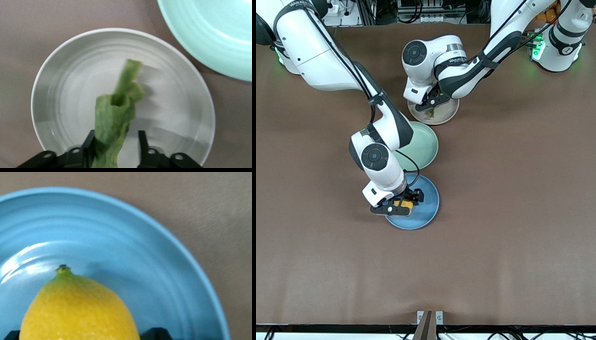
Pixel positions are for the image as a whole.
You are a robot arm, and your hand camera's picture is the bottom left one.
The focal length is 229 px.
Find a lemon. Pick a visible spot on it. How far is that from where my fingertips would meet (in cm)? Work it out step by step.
Where the fingertips would meet: pixel (90, 332), depth: about 16.4 cm
Lemon: pixel (83, 333), depth: about 10.2 cm
Forward = object depth - fingertip depth = 10.2 - 16.4 = -6.2 cm
Right of the fingertips: about 0.1 cm
Down from the fingertips: about -2.2 cm
Distance = sqrt(forward^2 + right^2 + down^2) = sqrt((-6.2)^2 + 0.1^2 + (-2.2)^2) = 6.6 cm
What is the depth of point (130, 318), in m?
0.121
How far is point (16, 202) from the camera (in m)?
0.135
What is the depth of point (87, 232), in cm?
14.6
